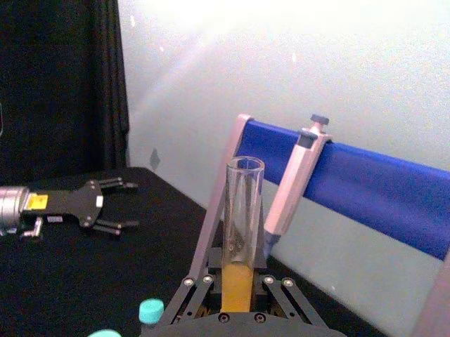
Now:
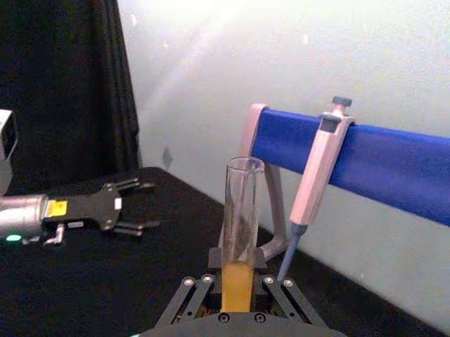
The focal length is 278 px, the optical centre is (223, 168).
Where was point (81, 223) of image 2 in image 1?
[61, 218]
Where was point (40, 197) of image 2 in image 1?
[21, 189]
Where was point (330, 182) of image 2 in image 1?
[304, 195]
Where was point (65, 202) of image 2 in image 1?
[45, 196]
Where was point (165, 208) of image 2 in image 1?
[148, 209]
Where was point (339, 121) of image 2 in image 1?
[316, 138]
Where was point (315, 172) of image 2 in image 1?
[290, 184]
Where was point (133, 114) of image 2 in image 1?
[124, 113]
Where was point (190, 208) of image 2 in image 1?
[173, 211]
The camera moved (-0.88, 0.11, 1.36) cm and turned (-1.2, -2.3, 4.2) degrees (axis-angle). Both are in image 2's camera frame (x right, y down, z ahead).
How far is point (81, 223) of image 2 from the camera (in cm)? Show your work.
In image 1: (61, 218)
Lens distortion: small
Corrected for the turn = (61, 218) rotated by (1.2, 2.3, -4.2) degrees = (80, 222)
Shift in x = 80 - 81 = -1 px, too small to triangulate
Estimated depth ≈ 37.7 cm
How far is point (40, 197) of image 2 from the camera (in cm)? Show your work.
In image 1: (21, 189)
Lens distortion: small
Corrected for the turn = (21, 189) rotated by (1.2, 2.3, -4.2) degrees = (40, 197)
Shift in x = 40 - 40 = 0 px, too small to triangulate
Estimated depth ≈ 36.9 cm
